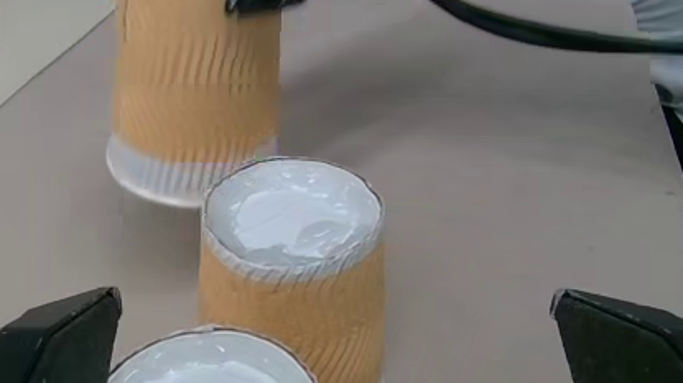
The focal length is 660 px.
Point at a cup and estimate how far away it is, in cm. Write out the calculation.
Position in the image: (290, 226)
Edges: (201, 309), (384, 309)
Size in the image = 384 - 201 = 183 px
Actual size ≈ 5.5 cm
Distance from the camera = focal length * actual size / size in the image = 660 * 5.5 / 183 = 19.8 cm
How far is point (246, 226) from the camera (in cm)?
18.5
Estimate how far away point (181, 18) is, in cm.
22.4
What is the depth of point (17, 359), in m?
0.072
